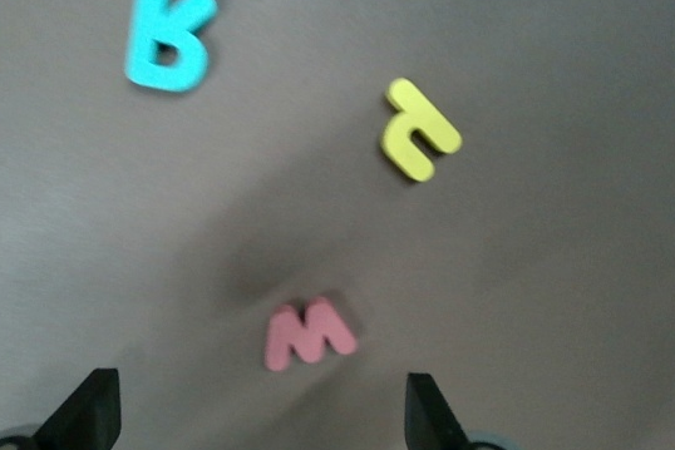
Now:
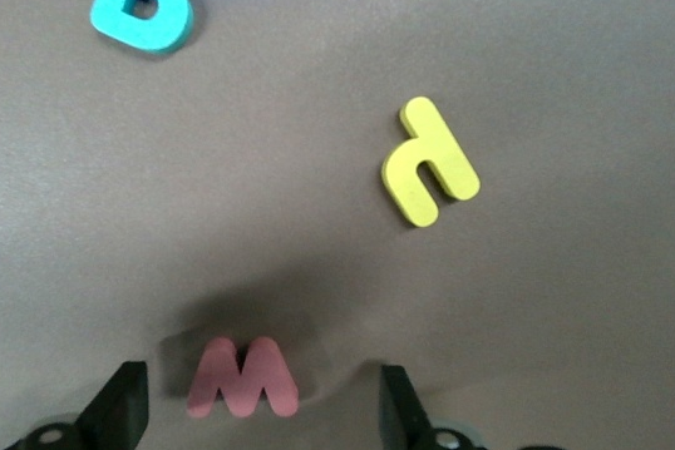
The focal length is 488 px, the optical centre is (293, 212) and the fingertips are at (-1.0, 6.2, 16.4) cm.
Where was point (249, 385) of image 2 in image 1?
[313, 335]
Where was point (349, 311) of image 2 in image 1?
[378, 260]
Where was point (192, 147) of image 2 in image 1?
[224, 157]
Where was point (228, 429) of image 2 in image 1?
[304, 374]
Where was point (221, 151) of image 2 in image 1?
[248, 155]
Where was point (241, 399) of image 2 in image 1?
[309, 348]
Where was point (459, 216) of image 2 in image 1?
[449, 164]
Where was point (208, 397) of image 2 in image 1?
[282, 353]
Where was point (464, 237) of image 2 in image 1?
[456, 180]
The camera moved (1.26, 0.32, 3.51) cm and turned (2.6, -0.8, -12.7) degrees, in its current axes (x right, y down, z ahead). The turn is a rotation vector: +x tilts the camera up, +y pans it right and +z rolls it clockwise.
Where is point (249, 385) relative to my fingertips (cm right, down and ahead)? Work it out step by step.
Match in image 1: (313, 335)
Lens distortion: small
Without the rotation = (313, 335) rotated by (-2.6, 0.8, 12.7) degrees = (290, 361)
Disparity in x = 290 − 249 = 41 px
Pixels from centre = 290 − 293 = -3 px
Depth = (focal length × move right − pixels from centre × move ahead) ÷ disparity = (488 × 1.26 − (-3) × 3.51) ÷ 41 = (614.88 − (-10.53)) ÷ 41 = 625.41 ÷ 41 = 15.3 cm
Right of the camera = (x − centre x) × depth ÷ focal length = (249 − 293) × 15.3 ÷ 488 = -1.4 cm
Down from the camera = (y − centre y) × depth ÷ focal length = (385 − 212) × 15.3 ÷ 488 = 5.4 cm
Offset = (right, down, depth) − fingertips = (-1.4, 5.4, 15.3) − (-1.0, 6.2, 16.4) = (-0.4, -0.8, -1.1) cm
Would the fingertips close on that exact spot? yes
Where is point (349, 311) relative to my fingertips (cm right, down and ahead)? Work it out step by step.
Match in image 1: (378, 260)
Lens distortion: small
Without the rotation = (378, 260) rotated by (-2.6, 0.8, 12.7) degrees = (370, 301)
Disparity in x = 370 − 349 = 21 px
Pixels from centre = 370 − 293 = 77 px
Depth = (focal length × move right − pixels from centre × move ahead) ÷ disparity = (488 × 1.26 − 77 × 3.51) ÷ 21 = (614.88 − 270.27) ÷ 21 = 344.61 ÷ 21 = 16.4 cm
Right of the camera = (x − centre x) × depth ÷ focal length = (349 − 293) × 16.4 ÷ 488 = 1.9 cm
Down from the camera = (y − centre y) × depth ÷ focal length = (311 − 212) × 16.4 ÷ 488 = 3.3 cm
Offset = (right, down, depth) − fingertips = (1.9, 3.3, 16.4) − (-1.0, 6.2, 16.4) = (2.9, -2.9, 0.0) cm
Would the fingertips close on that exact spot? no
